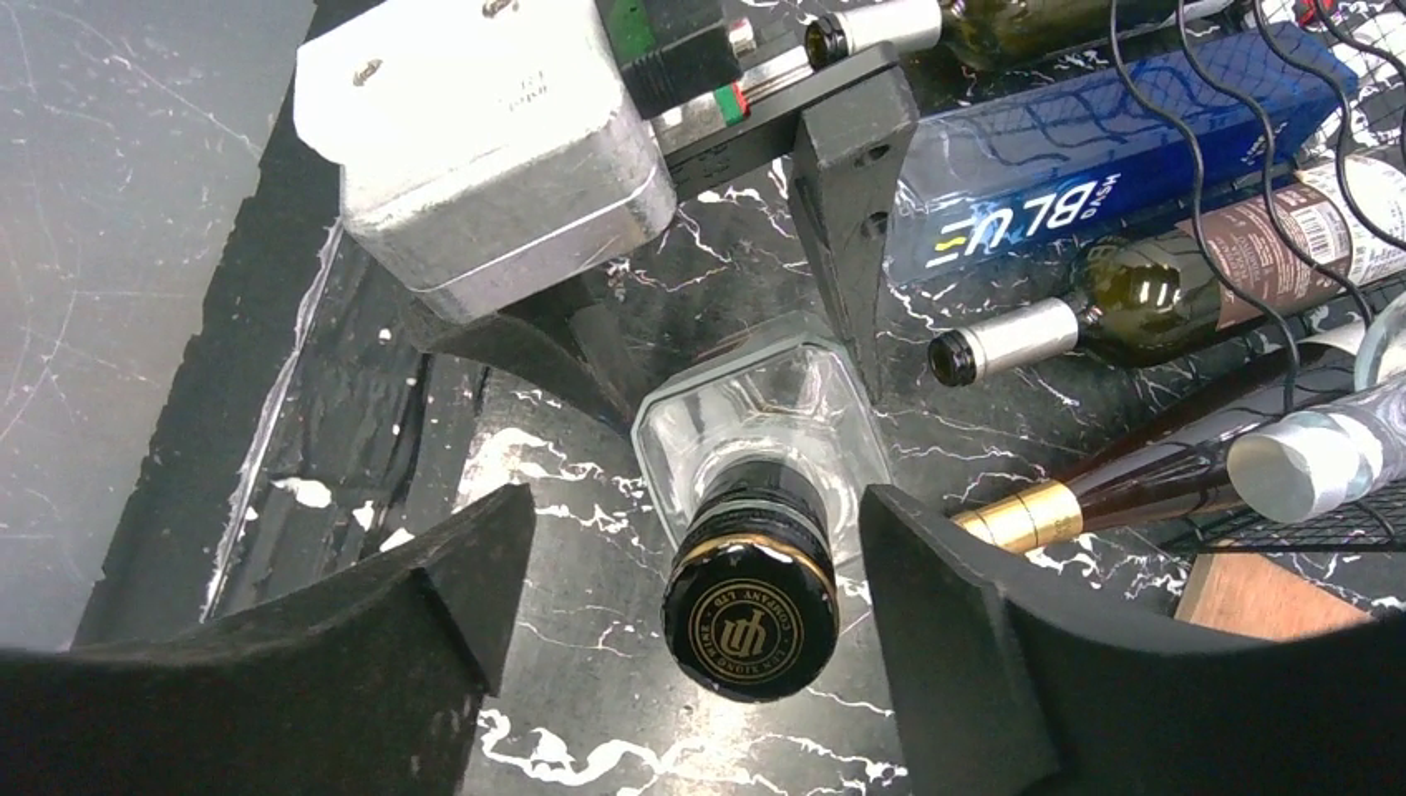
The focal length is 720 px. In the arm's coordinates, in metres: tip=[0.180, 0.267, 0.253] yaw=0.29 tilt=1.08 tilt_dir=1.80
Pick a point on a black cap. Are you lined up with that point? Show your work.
Black cap: pixel (748, 592)
Spot straight below the gripper: (695, 497)
Gap right in the picture ≈ 0.004 m
Gap up in the picture ≈ -0.017 m
Picture right, in the arm's axes = (cos(yaw), sin(yaw)) = (cos(0.29), sin(0.29)) = (0.958, 0.286)
Picture up, in the arm's axes = (-sin(yaw), cos(yaw)) = (-0.286, 0.958)
Move = gap right × picture right + gap up × picture up = 0.004 × (0.958, 0.286) + (-0.017) × (-0.286, 0.958) = (0.009, -0.015) m
Target = tip + move = (0.180, 0.267) + (0.009, -0.015) = (0.189, 0.252) m
Distance to move = √(0.009² + (-0.015)²) = 0.017 m
Lined up (within 0.02 m)? 0.017 < 0.02, so yes
